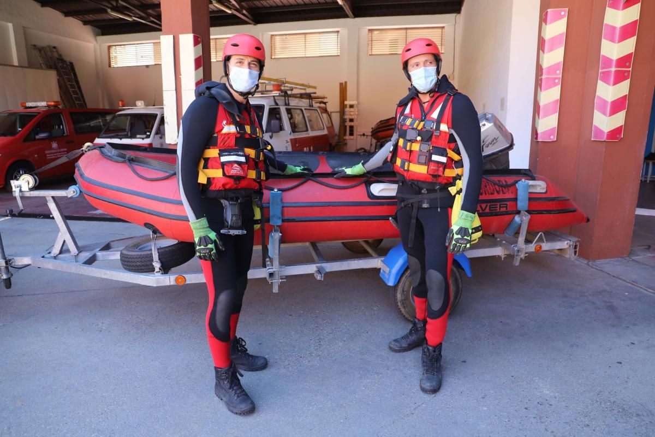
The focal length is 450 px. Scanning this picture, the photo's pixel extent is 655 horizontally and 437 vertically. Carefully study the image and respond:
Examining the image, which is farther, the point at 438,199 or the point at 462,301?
the point at 462,301

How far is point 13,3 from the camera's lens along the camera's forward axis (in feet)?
43.8

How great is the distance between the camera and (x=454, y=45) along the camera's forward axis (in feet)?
47.7

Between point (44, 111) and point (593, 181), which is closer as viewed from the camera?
point (593, 181)

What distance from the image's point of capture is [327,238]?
345 centimetres

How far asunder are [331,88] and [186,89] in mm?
10156

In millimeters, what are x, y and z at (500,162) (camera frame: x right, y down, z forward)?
(1620, -523, 4168)

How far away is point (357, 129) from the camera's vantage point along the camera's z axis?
16016mm

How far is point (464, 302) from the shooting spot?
3.87 m

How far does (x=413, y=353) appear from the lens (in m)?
3.08

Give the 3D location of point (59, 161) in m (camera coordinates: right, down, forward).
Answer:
(-2.15, -0.45, 3.58)

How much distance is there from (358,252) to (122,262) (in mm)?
2538

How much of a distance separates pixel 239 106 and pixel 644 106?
4253 mm

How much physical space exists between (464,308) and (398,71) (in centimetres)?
1290

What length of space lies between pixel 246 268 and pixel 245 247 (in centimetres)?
15

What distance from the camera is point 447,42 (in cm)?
1460

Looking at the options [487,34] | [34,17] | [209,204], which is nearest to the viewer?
[209,204]

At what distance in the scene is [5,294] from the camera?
4.05 m

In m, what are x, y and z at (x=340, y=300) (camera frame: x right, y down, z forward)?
(0.12, 0.72, 3.93)

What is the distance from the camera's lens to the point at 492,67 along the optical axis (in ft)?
26.8

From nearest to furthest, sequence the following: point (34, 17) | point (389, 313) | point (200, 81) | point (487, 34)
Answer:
1. point (389, 313)
2. point (200, 81)
3. point (487, 34)
4. point (34, 17)

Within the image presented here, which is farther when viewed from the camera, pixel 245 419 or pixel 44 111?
pixel 44 111

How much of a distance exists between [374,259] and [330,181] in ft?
2.32
